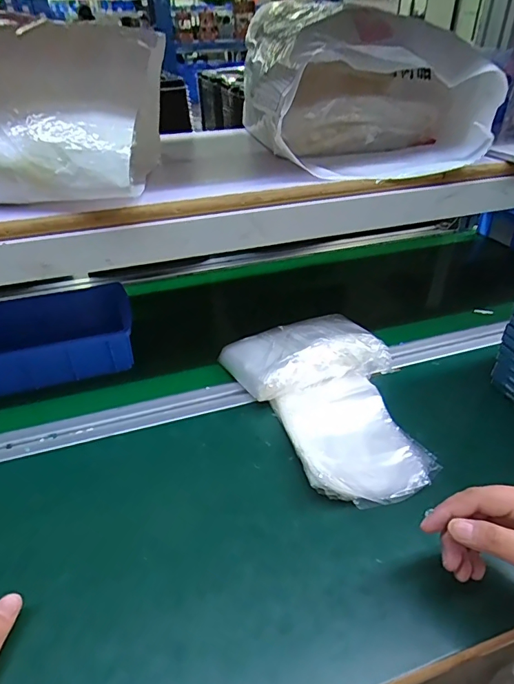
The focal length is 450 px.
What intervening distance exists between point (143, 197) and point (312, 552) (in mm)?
353

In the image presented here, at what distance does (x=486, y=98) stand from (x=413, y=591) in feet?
1.556

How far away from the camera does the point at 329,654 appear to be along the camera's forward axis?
31.4 centimetres

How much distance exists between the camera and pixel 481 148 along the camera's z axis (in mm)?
471

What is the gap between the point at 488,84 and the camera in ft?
1.456

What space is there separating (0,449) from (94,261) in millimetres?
235

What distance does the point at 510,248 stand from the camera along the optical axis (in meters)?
0.849

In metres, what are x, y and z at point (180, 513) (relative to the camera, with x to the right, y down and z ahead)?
(-0.071, 0.159, 0.412)

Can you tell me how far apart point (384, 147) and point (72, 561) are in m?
0.544

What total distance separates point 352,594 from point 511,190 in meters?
0.459

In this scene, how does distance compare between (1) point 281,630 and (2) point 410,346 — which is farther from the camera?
(2) point 410,346

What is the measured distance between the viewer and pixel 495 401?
51.8 centimetres

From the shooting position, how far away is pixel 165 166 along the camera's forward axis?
0.567 m

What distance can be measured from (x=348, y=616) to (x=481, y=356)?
38.7 cm

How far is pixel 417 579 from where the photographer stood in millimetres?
355

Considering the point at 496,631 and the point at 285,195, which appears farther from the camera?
the point at 285,195

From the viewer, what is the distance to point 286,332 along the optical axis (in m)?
0.569

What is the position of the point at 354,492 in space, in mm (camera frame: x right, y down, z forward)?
(89, 137, 403)

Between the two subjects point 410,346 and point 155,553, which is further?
point 410,346

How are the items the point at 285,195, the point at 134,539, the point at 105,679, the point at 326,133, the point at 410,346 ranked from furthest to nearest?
the point at 410,346 → the point at 326,133 → the point at 285,195 → the point at 134,539 → the point at 105,679

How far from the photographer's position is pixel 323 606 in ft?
1.110

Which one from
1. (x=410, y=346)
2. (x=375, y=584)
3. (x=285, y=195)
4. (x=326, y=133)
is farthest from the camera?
(x=410, y=346)

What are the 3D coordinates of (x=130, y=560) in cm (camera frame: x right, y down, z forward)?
(-10.6, 18.4, 37.3)
